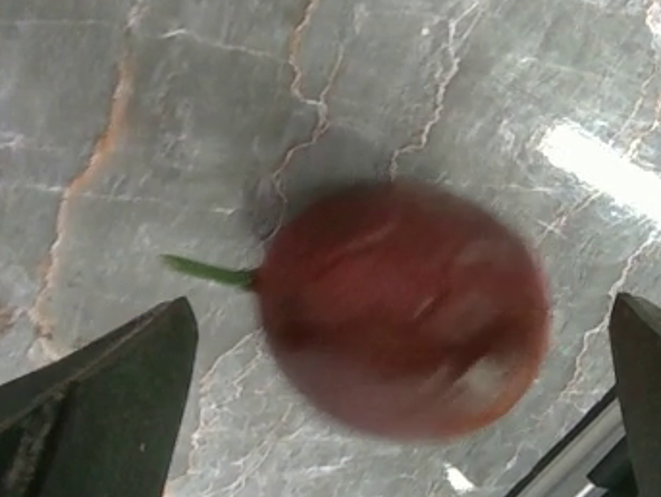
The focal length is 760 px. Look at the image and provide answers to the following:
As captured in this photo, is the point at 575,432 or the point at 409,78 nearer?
the point at 409,78

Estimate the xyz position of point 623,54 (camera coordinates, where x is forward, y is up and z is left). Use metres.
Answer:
(0.171, 0.046, -0.069)

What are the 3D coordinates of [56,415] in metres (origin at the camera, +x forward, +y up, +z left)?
(0.097, -0.020, 0.033)

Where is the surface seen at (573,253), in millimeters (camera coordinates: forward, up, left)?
(208, -1, -69)

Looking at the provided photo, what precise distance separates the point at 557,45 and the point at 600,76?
15 mm

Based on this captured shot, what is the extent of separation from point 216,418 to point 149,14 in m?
0.118

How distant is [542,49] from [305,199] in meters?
0.065

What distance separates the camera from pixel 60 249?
17.6 cm

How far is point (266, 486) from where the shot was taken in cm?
24.4

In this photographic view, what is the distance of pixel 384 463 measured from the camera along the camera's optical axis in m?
0.249

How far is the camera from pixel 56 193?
168mm

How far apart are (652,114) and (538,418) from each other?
115 millimetres

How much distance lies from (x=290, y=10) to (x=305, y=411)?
0.397 ft

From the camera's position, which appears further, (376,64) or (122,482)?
(376,64)

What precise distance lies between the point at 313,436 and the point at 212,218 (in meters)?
0.087

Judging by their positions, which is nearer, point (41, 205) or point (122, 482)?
point (122, 482)

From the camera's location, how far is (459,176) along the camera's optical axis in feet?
0.604

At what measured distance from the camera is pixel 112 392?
0.374ft

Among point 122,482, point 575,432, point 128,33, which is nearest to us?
point 122,482

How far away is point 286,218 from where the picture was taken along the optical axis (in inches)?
7.20

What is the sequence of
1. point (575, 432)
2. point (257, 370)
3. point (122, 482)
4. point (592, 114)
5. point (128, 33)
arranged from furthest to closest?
point (575, 432), point (257, 370), point (592, 114), point (128, 33), point (122, 482)

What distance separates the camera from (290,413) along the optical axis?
225mm

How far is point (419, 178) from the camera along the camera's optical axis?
18.2 centimetres
